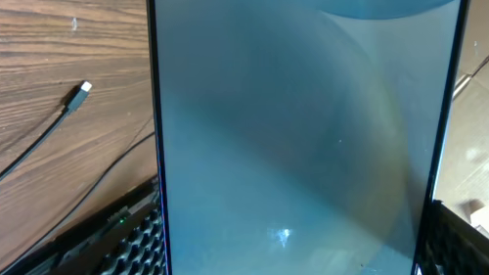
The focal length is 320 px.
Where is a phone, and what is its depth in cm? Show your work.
Pixel: (307, 20)
Edges: (155, 107), (449, 107)
Apparent size = 449 - 155 = 294 px
Actual size: about 7.4 cm
Depth = focal length * actual size / apparent size = 320 * 7.4 / 294 = 8.1 cm
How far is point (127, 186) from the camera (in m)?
0.552
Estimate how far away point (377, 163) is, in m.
0.083
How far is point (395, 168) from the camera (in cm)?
8.3
